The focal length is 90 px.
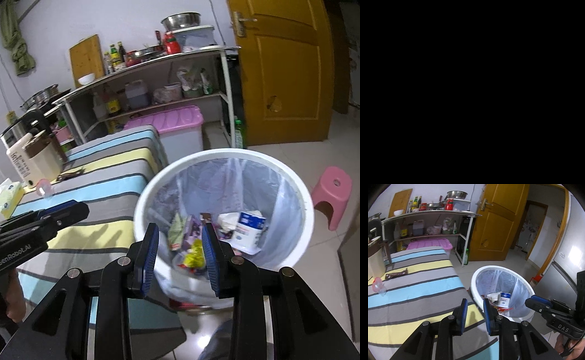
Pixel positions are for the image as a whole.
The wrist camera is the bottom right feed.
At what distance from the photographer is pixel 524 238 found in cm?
278.7

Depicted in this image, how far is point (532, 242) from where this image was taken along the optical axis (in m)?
2.853

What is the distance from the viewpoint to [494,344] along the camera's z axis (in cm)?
12.1

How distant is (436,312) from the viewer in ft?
0.491

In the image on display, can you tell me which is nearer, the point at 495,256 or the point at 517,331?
the point at 517,331

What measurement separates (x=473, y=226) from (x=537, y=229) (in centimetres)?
306.5

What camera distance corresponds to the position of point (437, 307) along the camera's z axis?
162mm

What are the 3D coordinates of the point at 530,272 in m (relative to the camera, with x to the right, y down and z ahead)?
(1.261, -0.019, 1.712)

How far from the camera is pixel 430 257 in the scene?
1.011 feet

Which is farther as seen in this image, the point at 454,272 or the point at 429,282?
the point at 454,272

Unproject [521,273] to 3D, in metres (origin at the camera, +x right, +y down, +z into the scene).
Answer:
(0.908, 0.009, 1.537)

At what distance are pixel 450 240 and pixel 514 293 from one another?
1279mm

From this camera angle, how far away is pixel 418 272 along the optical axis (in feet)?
0.745

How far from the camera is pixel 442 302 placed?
176 mm

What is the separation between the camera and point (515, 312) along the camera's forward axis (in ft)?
0.940

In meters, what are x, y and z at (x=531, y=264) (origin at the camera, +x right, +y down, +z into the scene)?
(1.624, -0.258, 2.134)

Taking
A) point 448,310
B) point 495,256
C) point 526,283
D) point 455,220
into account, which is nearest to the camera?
point 448,310

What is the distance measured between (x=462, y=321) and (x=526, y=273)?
1842 mm

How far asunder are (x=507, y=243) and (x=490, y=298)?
4.479 ft

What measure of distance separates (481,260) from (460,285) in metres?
1.249

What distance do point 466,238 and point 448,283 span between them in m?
0.881

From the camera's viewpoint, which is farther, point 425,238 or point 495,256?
point 495,256

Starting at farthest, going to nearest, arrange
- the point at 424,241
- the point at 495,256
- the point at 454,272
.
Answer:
the point at 495,256, the point at 424,241, the point at 454,272
